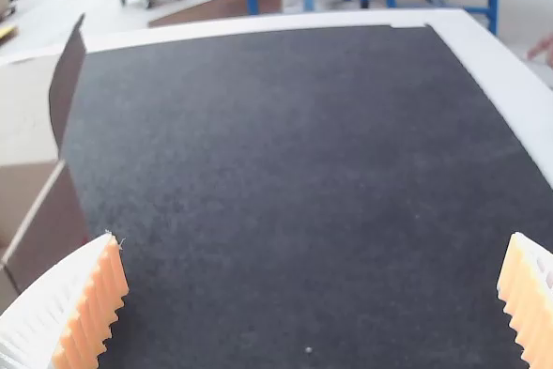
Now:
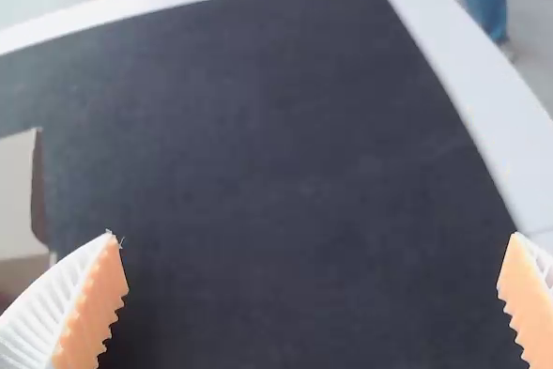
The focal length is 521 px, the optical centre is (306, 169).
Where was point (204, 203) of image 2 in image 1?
[238, 178]
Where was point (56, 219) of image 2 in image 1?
[78, 181]
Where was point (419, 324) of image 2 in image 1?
[464, 301]
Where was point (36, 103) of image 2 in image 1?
[81, 95]
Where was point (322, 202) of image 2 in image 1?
[365, 185]
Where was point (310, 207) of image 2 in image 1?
[351, 189]
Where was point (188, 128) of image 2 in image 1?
[233, 120]
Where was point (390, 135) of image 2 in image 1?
[441, 138]
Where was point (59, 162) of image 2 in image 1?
[94, 138]
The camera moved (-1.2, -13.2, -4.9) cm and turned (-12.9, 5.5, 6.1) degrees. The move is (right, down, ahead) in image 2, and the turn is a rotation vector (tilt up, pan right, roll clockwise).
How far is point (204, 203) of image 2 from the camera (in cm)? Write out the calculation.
Same point in image 1: (238, 178)
Lens distortion: small
Corrected for the turn = (238, 178) rotated by (12.9, -5.5, -6.1) degrees = (179, 69)
Parallax in y = 69 - 203 = -134 px
Pixels from centre = 69 - 169 = -100 px
Depth = (focal length · move down - pixels from centre · move ahead) / parallax = (521 · (-13.2) - (-100) · (-4.9)) / (-134) = (-6877.2 - 490) / (-134) = -7367.2 / (-134) = 55.0 cm
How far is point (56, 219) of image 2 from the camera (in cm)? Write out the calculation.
Same point in image 1: (78, 181)
Lens distortion: too large to triangulate
Depth ≈ 54.4 cm
